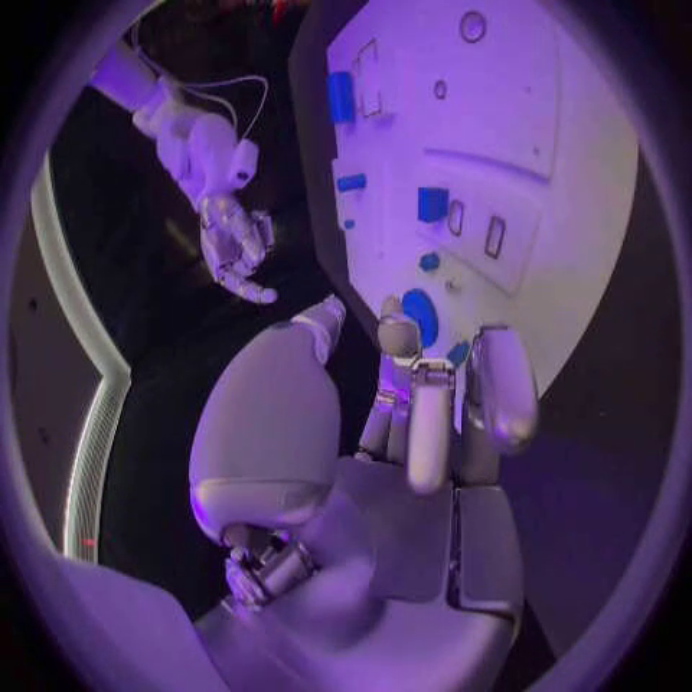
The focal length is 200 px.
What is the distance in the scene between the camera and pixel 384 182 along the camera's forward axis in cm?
19.0

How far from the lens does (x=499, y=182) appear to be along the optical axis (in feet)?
0.28

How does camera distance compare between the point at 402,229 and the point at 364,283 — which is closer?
the point at 402,229

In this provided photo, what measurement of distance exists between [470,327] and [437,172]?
0.11 meters

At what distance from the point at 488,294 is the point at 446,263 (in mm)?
47

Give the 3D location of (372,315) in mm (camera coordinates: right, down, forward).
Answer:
(44, -46, 347)

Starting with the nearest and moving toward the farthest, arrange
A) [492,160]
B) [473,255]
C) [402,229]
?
[492,160], [473,255], [402,229]

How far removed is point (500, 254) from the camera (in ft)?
0.34

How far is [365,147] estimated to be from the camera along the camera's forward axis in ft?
0.64

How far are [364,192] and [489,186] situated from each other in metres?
0.18

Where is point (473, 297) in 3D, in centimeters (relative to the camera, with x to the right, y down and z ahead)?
(10.6, -3.3, 14.2)

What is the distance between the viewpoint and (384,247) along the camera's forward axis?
24.0cm

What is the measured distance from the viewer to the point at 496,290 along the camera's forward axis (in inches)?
4.67

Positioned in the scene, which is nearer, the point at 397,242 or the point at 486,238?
the point at 486,238

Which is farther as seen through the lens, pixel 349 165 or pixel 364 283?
pixel 364 283

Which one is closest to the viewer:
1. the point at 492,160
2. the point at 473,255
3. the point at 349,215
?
the point at 492,160

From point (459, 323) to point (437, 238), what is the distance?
0.07m

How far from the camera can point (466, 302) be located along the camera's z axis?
0.497 feet

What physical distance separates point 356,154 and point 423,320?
200mm

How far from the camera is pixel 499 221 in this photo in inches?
3.78

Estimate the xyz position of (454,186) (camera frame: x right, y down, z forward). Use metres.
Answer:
(0.082, -0.099, 0.118)

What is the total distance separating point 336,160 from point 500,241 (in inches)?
11.00

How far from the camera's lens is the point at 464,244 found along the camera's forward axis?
0.420 feet
